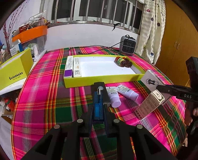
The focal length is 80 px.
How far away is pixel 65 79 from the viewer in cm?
17.5

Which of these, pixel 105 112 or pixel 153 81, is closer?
pixel 105 112

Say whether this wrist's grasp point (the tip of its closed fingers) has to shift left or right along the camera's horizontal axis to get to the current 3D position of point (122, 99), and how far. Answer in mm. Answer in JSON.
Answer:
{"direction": "right", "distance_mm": 65}

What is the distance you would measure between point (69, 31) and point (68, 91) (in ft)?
2.025

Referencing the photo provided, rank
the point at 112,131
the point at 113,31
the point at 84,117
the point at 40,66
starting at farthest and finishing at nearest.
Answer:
the point at 113,31
the point at 40,66
the point at 84,117
the point at 112,131

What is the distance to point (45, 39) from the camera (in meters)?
0.455

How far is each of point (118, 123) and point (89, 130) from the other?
0.033 metres

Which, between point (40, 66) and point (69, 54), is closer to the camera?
point (40, 66)

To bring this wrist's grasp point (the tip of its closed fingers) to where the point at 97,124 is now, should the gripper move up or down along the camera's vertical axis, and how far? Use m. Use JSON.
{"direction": "down", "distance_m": 0.043}

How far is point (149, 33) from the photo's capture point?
0.586 metres

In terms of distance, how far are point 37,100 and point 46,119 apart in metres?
0.065

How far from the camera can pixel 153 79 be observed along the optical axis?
168 millimetres

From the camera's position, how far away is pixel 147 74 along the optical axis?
7.15 inches

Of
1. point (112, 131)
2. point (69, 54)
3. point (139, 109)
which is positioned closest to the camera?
point (112, 131)

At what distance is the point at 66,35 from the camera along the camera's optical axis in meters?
0.523

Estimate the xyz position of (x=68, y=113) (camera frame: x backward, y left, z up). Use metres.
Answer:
(-0.148, 0.063, -0.060)

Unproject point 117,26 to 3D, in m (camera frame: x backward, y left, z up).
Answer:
(-0.606, -0.210, 0.639)

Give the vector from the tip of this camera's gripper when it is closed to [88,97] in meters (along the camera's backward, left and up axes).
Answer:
(-0.054, 0.023, 0.006)

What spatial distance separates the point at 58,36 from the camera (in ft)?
1.634

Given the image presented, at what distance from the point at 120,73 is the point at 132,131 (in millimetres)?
239

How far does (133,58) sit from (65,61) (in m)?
0.417

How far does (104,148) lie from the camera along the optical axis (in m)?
0.104

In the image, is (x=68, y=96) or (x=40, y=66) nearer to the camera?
(x=68, y=96)

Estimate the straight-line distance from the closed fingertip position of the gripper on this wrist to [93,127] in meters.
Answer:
0.047

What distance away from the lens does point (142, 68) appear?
0.352m

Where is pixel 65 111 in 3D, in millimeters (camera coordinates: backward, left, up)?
(-150, 73, -56)

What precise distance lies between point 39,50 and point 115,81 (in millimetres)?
571
